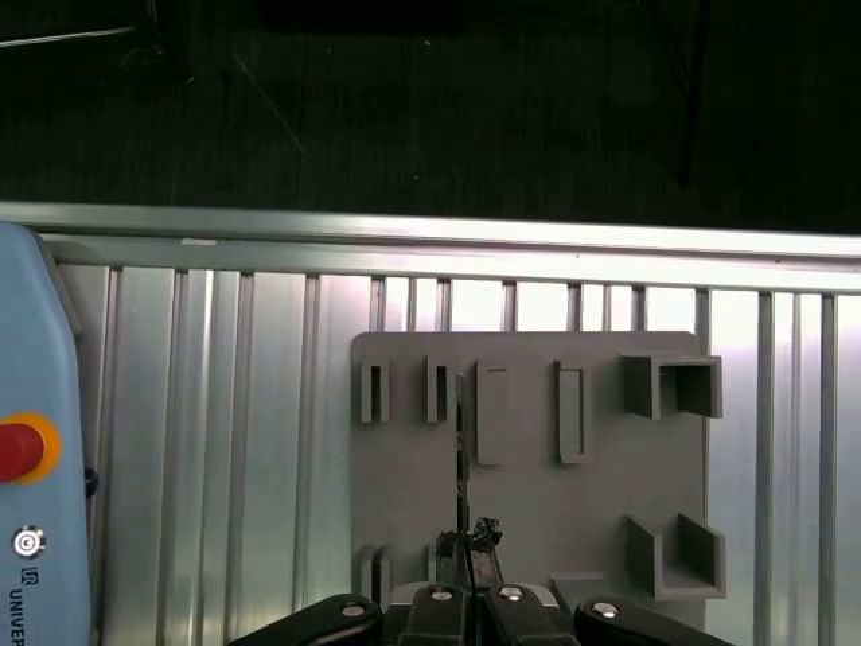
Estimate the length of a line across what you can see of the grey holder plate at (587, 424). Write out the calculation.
Actual size ≈ 20.9 cm
Edges: (353, 478), (705, 478)
Size in pixels = 705 - 353 = 352 px
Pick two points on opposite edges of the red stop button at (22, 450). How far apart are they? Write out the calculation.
Actual size ≈ 2.5 cm
Edges: (22, 424), (22, 475)
Size in pixels = 475 - 424 = 51 px
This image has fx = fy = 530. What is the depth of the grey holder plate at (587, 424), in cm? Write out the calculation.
Depth = focal length × actual size / size in pixels = 530 × 20.9 / 352 = 31.5 cm
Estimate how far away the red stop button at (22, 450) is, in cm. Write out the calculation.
Depth = focal length × actual size / size in pixels = 530 × 2.5 / 51 = 26.0 cm
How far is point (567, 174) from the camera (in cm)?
110.1
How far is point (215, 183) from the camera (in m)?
1.10
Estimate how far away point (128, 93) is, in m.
1.10
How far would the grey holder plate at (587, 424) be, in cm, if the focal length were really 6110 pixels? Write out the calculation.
Depth = focal length × actual size / size in pixels = 6110 × 20.9 / 352 = 362.8 cm
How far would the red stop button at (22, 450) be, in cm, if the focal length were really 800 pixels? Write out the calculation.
Depth = focal length × actual size / size in pixels = 800 × 2.5 / 51 = 39.2 cm
